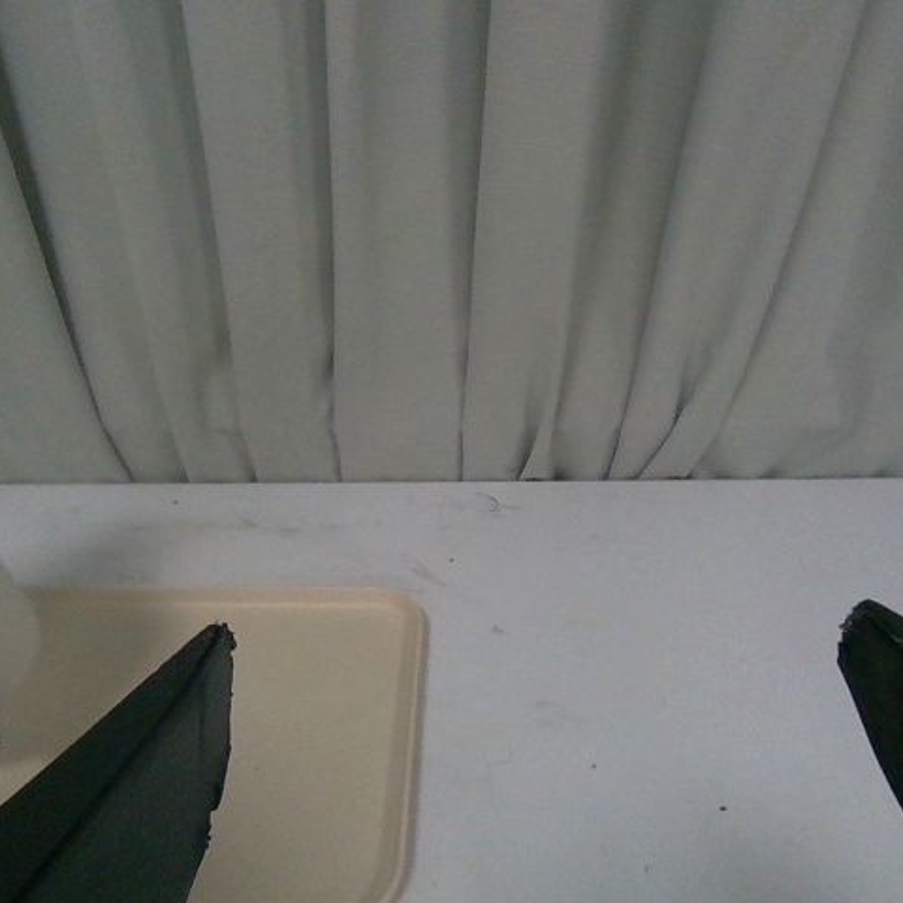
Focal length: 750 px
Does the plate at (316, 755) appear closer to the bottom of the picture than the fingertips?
yes
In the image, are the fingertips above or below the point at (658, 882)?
above
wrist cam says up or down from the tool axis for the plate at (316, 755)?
down
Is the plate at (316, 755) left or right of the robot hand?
left
